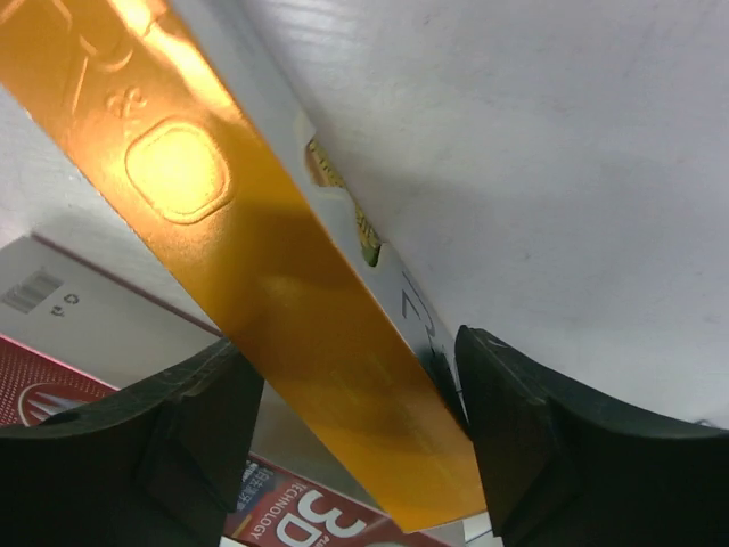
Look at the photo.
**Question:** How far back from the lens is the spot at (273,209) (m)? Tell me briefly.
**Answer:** It's 0.096 m away.

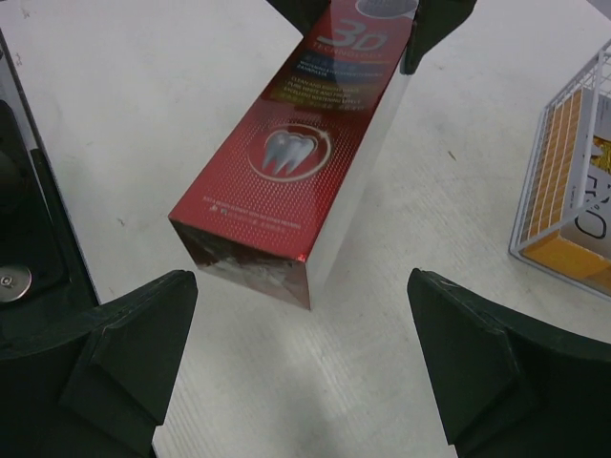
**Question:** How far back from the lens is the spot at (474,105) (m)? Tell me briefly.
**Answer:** It's 0.412 m away.

